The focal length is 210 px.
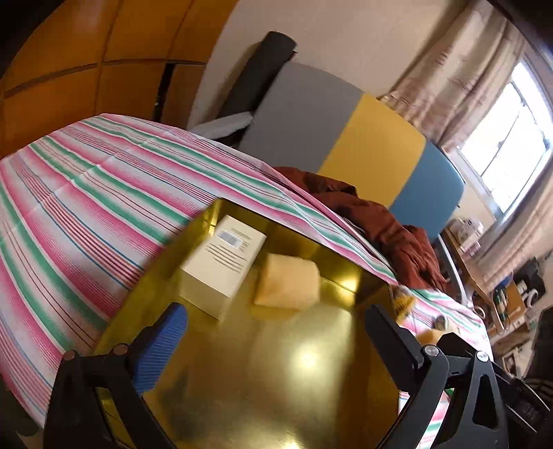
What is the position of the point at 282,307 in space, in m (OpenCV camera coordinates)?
(0.009, 0.079, 0.245)

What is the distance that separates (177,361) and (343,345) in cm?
20.1

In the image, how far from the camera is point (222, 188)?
369 millimetres

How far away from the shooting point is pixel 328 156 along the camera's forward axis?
2.825ft

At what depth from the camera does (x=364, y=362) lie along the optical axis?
0.235 m

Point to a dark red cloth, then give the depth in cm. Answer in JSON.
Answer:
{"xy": [380, 214], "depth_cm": 45.7}

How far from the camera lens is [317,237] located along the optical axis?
36.8 cm

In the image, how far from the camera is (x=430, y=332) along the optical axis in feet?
0.790

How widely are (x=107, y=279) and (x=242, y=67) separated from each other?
1288mm

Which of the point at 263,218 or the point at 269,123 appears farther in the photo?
the point at 269,123

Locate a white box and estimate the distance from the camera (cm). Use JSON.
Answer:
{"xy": [225, 266], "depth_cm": 19.5}

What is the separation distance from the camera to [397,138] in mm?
766

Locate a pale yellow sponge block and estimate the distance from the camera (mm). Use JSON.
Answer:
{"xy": [288, 282], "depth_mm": 237}

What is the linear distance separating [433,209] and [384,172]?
35.4 cm

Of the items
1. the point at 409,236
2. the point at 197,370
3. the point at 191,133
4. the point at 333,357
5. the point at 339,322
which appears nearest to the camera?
the point at 197,370

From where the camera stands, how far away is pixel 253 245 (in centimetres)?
22.9

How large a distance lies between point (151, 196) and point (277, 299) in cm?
24.4

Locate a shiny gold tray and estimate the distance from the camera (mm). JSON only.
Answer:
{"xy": [294, 362], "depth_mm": 207}

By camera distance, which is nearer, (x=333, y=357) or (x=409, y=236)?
(x=333, y=357)

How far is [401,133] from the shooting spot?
0.755 metres

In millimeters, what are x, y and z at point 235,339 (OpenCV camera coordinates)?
(-41, 102, 202)
